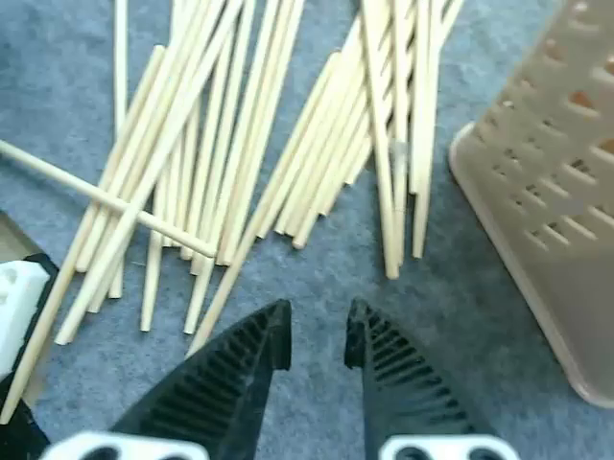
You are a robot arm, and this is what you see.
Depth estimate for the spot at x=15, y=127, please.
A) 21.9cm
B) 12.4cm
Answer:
A
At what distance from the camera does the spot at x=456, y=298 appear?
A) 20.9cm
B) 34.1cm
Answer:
A
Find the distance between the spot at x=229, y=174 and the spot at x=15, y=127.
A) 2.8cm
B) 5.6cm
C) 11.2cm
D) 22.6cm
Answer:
C
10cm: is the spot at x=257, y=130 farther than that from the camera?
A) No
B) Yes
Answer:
B
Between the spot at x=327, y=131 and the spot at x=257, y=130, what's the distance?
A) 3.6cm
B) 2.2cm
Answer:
A
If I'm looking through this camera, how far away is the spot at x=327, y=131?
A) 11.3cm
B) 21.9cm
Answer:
B
